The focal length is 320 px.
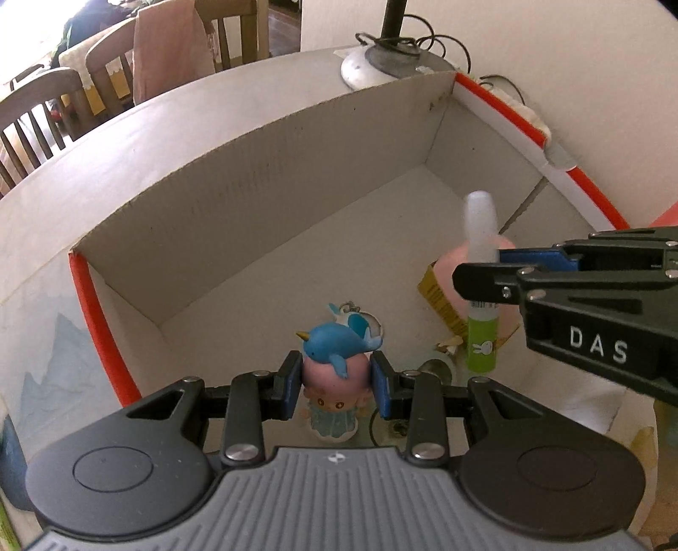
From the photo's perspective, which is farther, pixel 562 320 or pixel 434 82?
pixel 434 82

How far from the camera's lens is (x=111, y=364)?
0.088m

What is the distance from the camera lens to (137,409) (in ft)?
0.228

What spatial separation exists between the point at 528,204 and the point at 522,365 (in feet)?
0.407

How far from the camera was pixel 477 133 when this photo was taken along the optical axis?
0.684 ft

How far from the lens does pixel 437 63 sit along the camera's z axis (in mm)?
334

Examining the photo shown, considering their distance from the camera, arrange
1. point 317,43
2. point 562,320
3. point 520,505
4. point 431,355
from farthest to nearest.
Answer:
point 317,43
point 431,355
point 562,320
point 520,505

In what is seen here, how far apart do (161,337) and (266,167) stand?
0.127m

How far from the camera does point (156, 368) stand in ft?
0.436

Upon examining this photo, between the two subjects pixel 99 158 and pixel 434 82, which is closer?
pixel 434 82

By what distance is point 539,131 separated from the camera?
166 millimetres

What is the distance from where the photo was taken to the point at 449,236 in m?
0.248

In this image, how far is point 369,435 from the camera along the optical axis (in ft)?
0.566

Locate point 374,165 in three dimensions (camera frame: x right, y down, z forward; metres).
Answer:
(0.029, -0.089, 0.228)

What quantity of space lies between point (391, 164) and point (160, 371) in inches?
8.66

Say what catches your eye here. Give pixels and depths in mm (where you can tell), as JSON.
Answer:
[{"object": "glue stick", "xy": [481, 339], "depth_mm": 150}, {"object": "white cardboard box", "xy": [276, 170], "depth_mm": 167}, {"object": "small doll figurine", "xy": [331, 377], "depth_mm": 129}, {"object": "blue whale keychain", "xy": [360, 324]}]

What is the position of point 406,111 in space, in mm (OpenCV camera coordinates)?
(49, -121, 197)

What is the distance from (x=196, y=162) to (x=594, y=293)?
0.160 m
